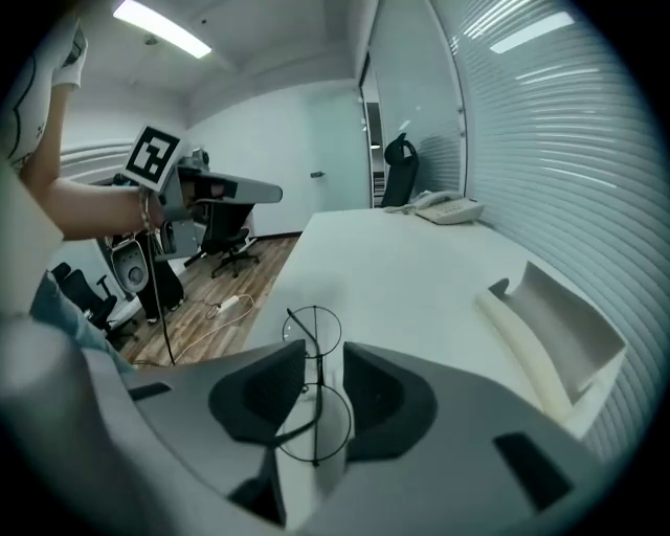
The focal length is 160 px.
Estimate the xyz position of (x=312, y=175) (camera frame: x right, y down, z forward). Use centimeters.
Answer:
(-27.7, -137.2, 216.5)

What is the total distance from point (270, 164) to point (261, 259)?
146.4 cm

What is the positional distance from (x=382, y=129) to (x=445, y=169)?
3.526ft

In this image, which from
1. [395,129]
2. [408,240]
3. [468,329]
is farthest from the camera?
[395,129]

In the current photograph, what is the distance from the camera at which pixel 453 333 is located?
0.13 m

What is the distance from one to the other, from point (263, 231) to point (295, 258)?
268.8cm

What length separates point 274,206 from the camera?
8.023 ft

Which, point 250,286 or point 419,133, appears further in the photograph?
point 250,286

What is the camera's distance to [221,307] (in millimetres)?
1248

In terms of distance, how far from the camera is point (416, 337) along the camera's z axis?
0.14m

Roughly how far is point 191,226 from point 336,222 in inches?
17.19

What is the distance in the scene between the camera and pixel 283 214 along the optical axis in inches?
98.46

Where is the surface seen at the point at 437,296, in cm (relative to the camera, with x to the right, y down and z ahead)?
(13.7, 3.8, 18.1)

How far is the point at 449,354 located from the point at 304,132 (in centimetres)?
273.3

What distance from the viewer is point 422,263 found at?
0.829ft

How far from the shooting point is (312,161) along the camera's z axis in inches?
82.33

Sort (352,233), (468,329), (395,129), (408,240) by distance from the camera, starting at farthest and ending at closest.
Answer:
(395,129) > (352,233) > (408,240) > (468,329)

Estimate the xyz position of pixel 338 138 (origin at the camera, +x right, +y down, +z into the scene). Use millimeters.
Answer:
(111, -1856, 1918)

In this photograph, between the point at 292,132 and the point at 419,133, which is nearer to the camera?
the point at 419,133

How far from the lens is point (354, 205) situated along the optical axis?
2410 mm

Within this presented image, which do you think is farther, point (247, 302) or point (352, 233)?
point (247, 302)

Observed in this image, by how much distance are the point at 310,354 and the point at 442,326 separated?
0.457 feet

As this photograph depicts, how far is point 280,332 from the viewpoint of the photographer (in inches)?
6.34
